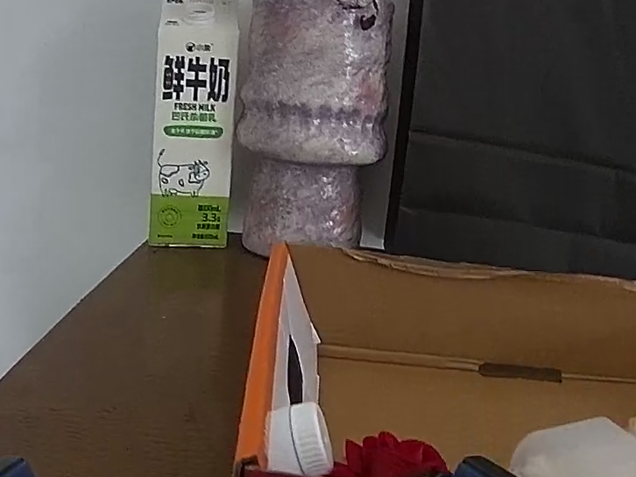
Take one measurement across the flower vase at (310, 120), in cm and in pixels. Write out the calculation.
Real span ~ 12.4 cm
Edges: (241, 117), (383, 125)
Apparent span = sqrt((383 - 241)**2 + (125 - 117)**2) = 142 px
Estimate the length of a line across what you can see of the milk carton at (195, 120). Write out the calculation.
Real span ~ 7.0 cm
Edges: (155, 118), (233, 122)
Apparent span = sqrt((233 - 155)**2 + (122 - 118)**2) = 78 px
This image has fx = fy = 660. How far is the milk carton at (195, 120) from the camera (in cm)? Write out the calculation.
Depth = focal length * real span / apparent span = 660 * 7.0 / 78 = 59.2 cm
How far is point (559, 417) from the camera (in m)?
0.349
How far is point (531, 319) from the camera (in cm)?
38.4
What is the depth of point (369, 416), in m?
0.342
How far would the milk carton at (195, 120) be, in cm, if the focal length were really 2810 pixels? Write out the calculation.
Depth = focal length * real span / apparent span = 2810 * 7.0 / 78 = 252.2 cm
